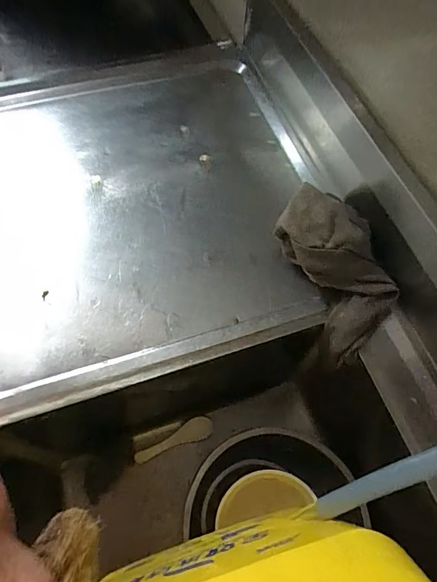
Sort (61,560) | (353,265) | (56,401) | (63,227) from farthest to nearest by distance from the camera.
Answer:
(63,227) > (353,265) > (56,401) > (61,560)

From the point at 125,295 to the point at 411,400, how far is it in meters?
0.388

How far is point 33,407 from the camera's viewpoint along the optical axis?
1.548ft

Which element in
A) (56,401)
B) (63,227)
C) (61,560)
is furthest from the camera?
(63,227)

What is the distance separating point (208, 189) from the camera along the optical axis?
0.638 meters

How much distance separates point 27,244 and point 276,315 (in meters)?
0.438

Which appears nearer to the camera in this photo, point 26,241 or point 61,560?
point 61,560

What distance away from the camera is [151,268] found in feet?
1.887

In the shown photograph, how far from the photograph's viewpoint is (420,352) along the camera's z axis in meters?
0.516

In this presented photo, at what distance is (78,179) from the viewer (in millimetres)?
664

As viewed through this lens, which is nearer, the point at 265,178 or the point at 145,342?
the point at 145,342

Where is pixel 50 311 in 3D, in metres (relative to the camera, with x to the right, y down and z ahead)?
(-0.268, 0.032, 0.655)

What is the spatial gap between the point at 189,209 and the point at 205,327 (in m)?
0.197

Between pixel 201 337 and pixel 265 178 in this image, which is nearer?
pixel 201 337

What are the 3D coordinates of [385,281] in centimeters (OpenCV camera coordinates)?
(21.3, -1.2, 52.4)

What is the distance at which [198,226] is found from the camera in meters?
0.609

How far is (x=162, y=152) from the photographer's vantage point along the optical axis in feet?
2.264

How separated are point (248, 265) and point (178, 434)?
337 mm

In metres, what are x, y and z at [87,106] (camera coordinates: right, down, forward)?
(-0.230, -0.325, 0.720)

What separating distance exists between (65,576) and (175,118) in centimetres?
66.7

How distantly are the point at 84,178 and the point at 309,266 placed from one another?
0.381m

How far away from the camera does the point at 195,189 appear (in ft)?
2.104

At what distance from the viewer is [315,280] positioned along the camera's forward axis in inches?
21.64
